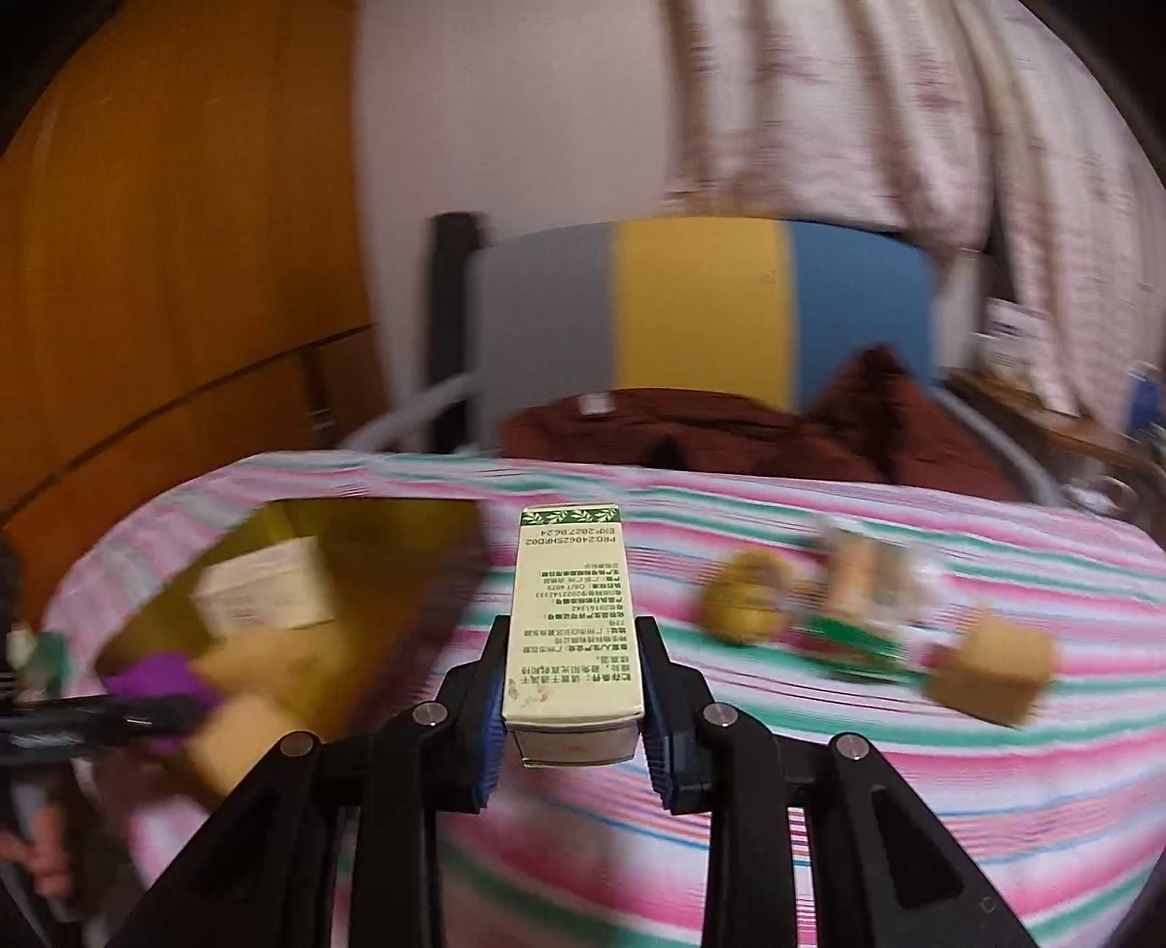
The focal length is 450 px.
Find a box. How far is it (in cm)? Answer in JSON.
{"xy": [573, 706], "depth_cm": 8.6}
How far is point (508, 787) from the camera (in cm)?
18.7
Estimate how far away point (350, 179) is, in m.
1.064
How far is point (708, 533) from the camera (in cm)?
36.6
